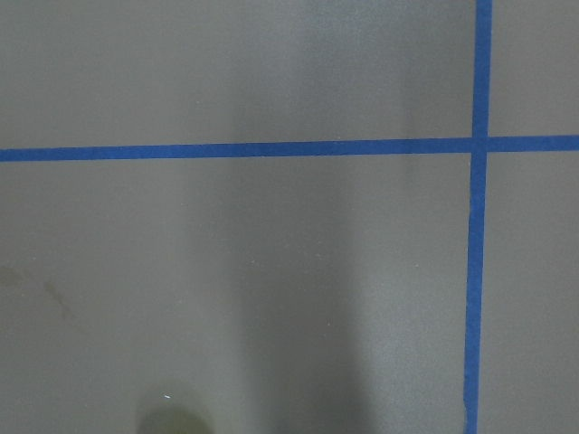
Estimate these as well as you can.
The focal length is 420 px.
<question>What's the z-distance of the spot at pixel <233, 82> from the camera?</question>
<answer>About 304 millimetres.</answer>
<question>Quick one: depth of the spot at pixel <540, 225>?</question>
<answer>About 279 millimetres.</answer>
<question>570 millimetres: is the spot at pixel <384, 419> farther than that from the camera? Write 1 for yes and 0 for no.</question>
<answer>0</answer>
<question>So is the spot at pixel <536, 352> further from the camera than 200 millimetres, would you say? Write 1 for yes and 0 for no.</question>
<answer>1</answer>
<question>How far off is the spot at pixel <526, 84> from whoever took this picture?</question>
<answer>About 272 millimetres.</answer>
